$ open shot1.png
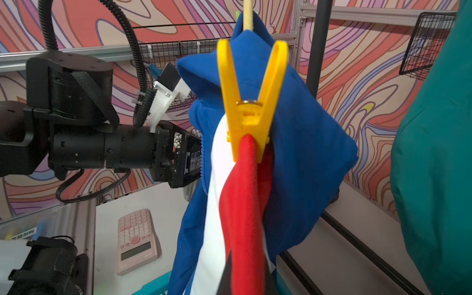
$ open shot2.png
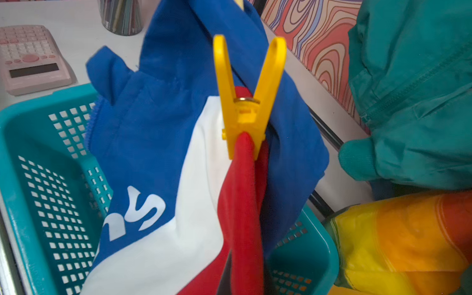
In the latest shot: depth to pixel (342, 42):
575 mm
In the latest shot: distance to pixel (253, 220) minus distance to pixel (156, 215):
-135 mm
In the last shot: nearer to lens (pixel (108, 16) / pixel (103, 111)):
pixel (103, 111)
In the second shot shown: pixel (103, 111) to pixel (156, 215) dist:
104 mm
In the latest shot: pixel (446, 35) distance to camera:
208 mm
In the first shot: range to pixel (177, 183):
278 mm
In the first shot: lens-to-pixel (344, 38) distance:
601 mm
